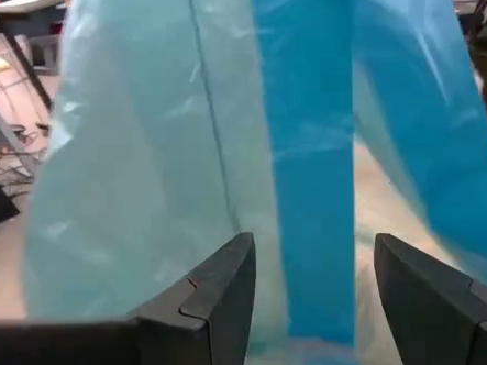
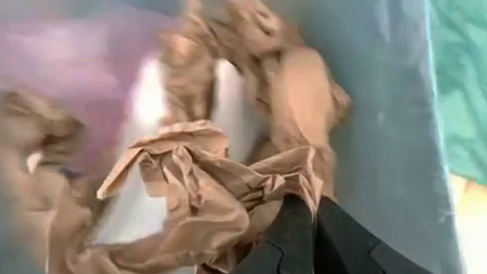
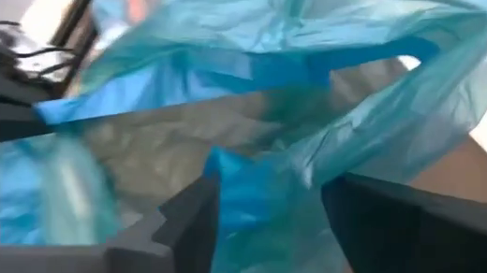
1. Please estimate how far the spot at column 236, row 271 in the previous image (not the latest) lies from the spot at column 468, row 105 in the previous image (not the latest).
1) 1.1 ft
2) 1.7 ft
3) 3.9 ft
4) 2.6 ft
1)
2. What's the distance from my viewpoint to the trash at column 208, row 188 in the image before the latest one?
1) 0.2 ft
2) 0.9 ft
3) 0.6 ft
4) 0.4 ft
4)
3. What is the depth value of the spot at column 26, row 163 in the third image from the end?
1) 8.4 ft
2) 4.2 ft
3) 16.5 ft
1)
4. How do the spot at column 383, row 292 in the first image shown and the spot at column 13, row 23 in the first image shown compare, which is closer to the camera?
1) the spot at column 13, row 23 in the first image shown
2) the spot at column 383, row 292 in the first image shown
2)
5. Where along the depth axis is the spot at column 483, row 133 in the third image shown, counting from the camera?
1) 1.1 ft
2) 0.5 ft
1)
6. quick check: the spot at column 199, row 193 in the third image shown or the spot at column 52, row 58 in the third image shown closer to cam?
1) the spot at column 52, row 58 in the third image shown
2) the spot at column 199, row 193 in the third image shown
2)
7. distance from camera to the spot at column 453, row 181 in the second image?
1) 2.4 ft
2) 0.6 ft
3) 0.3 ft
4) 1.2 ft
4)
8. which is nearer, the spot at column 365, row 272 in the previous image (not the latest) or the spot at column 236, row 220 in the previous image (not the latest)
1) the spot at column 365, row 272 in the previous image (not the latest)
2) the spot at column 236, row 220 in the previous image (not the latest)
1)
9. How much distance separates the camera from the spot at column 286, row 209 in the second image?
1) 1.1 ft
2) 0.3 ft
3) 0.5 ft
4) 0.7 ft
2)
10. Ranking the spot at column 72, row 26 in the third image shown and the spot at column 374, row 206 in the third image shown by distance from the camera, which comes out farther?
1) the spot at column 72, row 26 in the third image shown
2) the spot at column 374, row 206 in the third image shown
1)
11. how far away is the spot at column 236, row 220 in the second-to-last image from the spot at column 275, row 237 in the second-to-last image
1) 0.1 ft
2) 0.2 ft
1)
